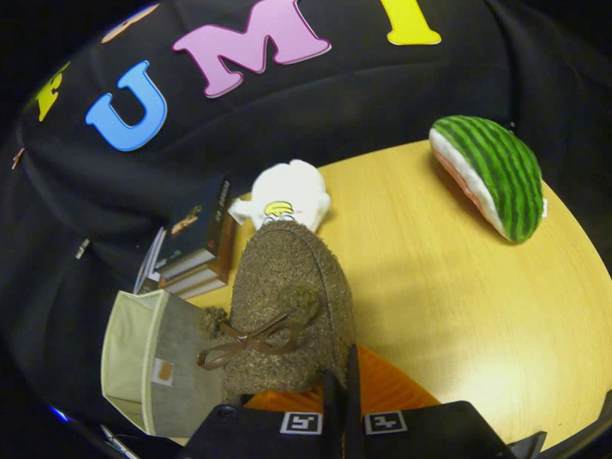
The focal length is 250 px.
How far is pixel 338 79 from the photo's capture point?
535 mm

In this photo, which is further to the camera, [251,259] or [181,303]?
[181,303]

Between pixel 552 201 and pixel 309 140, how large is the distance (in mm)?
631

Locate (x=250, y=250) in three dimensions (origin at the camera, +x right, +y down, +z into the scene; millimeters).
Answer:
(-39, 16, 167)

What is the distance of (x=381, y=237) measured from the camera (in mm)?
395

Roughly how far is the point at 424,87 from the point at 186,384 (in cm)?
92.4

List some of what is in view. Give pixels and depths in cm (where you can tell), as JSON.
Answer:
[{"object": "watermelon-slice plush", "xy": [492, 174], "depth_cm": 24.4}, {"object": "storage box", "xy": [176, 360], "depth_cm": 26.6}, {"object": "wooden table", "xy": [480, 315], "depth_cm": 23.0}, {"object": "brown fuzzy shoe", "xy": [289, 308], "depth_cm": 12.1}, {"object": "white plush toy", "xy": [290, 193], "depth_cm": 43.5}, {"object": "pale beige panel", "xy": [128, 342]}]

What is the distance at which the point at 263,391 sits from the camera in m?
0.088

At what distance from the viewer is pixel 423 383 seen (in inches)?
8.27

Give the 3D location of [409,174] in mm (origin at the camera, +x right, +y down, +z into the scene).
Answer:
(213, -137, 474)

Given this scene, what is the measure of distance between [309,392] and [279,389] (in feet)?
0.044

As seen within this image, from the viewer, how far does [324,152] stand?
71.2 cm

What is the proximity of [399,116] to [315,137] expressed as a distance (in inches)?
10.07

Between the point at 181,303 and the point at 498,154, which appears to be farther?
the point at 181,303

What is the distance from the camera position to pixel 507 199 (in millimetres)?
231

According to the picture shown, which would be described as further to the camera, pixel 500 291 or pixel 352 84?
pixel 352 84

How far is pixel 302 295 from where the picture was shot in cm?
12.4

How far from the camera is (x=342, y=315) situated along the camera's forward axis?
123mm
